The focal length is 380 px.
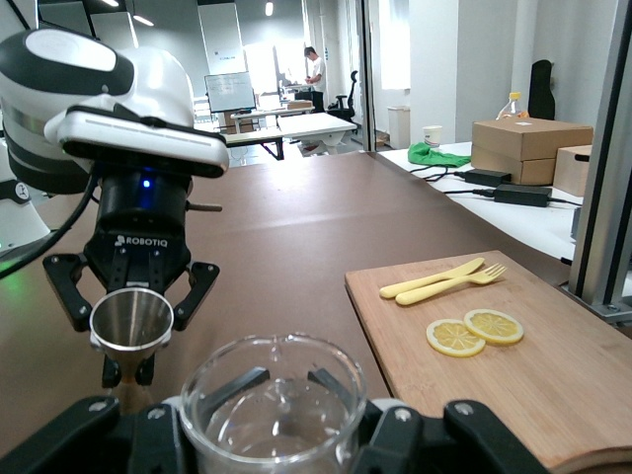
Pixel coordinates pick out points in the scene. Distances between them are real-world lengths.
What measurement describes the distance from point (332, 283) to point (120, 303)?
35.1 cm

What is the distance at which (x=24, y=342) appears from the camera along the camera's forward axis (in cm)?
49.4

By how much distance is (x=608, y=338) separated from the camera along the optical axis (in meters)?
0.372

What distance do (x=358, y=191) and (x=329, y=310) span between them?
0.578m

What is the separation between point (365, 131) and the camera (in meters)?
1.535

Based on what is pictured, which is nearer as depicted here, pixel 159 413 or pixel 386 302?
pixel 159 413

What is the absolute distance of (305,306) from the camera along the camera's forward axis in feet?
1.676

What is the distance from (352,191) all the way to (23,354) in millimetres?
772

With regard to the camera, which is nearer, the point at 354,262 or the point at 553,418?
the point at 553,418

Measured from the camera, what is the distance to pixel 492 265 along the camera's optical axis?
530 mm

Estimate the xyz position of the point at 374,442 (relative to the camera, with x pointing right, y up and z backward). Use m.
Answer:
(0.015, -0.053, -0.098)

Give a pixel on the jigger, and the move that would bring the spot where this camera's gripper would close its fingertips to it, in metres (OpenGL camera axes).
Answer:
[131,321], offset (-0.111, 0.006, -0.084)

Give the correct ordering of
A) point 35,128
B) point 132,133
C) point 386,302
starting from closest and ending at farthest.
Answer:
1. point 132,133
2. point 35,128
3. point 386,302

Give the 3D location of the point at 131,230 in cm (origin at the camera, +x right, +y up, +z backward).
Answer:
(-13.9, 0.6, -28.3)

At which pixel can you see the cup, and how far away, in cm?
(274, 409), 13.2 cm

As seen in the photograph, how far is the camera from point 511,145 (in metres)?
0.941

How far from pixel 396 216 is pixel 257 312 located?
1.361ft

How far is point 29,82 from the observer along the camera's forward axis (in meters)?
0.259

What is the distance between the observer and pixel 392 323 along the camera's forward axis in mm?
429
